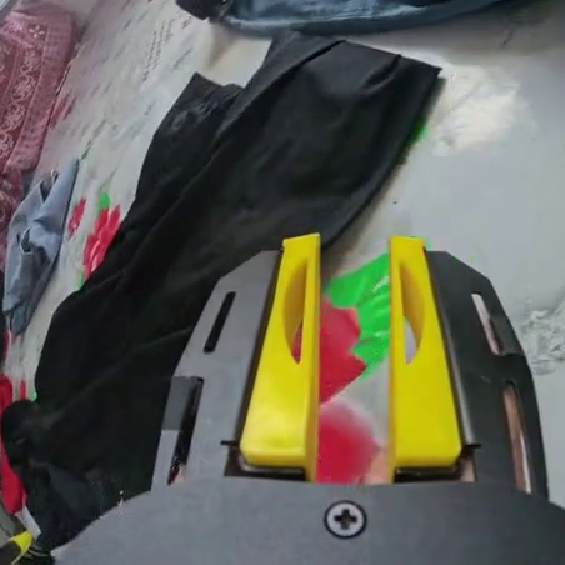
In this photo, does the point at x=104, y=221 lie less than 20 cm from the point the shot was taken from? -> No.
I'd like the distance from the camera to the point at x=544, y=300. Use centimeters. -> 15.2 cm.
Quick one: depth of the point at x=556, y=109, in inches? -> 6.1 in.
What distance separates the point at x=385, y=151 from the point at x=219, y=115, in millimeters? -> 180 mm.
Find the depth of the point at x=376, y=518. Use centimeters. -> 4.7 cm.
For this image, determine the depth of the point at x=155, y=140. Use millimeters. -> 376 mm.
